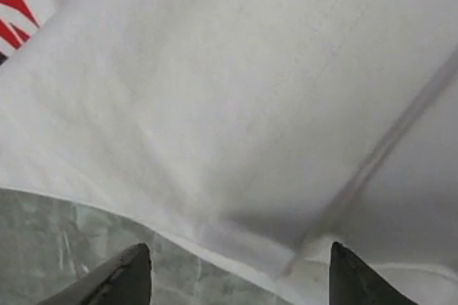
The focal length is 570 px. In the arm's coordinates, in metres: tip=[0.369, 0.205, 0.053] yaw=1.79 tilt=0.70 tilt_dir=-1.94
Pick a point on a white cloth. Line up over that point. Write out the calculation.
White cloth: at (425, 56)
Spot straight below the gripper: (264, 236)
Gap right in the image ~ 0.032 m
Gap up in the image ~ 0.052 m
Image right, in the arm's axes = (cos(yaw), sin(yaw)) = (cos(1.79), sin(1.79)) = (-0.217, 0.976)
Image up, in the arm's axes = (-sin(yaw), cos(yaw)) = (-0.976, -0.217)
Move = gap right * image right + gap up * image up = 0.032 * (-0.217, 0.976) + 0.052 * (-0.976, -0.217) = (-0.058, 0.020) m
New position = tip + move = (0.369, 0.205) + (-0.058, 0.020) = (0.311, 0.225) m
Length of the move = sqrt((-0.058)**2 + 0.020**2) = 0.061 m
Already lined up (within 0.02 m)? 0.061 >= 0.02, so no
